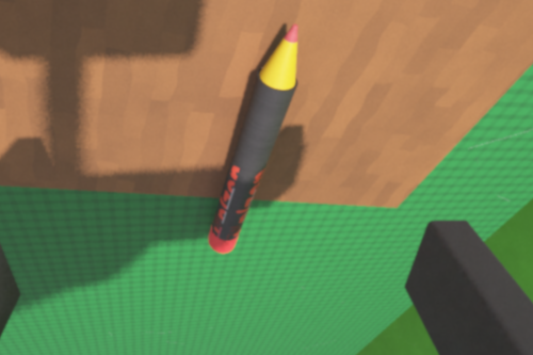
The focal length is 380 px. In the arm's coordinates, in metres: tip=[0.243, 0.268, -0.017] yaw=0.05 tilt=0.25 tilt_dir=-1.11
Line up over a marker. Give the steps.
Marker: at (255, 141)
Where the gripper would land: (192, 80)
Gap right in the image ~ 0.024 m
Gap up in the image ~ -0.021 m
Image right, in the arm's axes = (cos(yaw), sin(yaw)) = (cos(0.05), sin(0.05)) = (0.999, 0.050)
Image up, in the arm's axes = (-sin(yaw), cos(yaw)) = (-0.050, 0.999)
Move = gap right * image right + gap up * image up = 0.024 * (0.999, 0.050) + (-0.021) * (-0.050, 0.999) = (0.025, -0.020) m
Goal = tip + move = (0.243, 0.268) + (0.025, -0.020) = (0.268, 0.248) m
Length of the move = sqrt(0.025**2 + (-0.020)**2) = 0.032 m
Already lined up (within 0.02 m)? 0.032 >= 0.02, so no
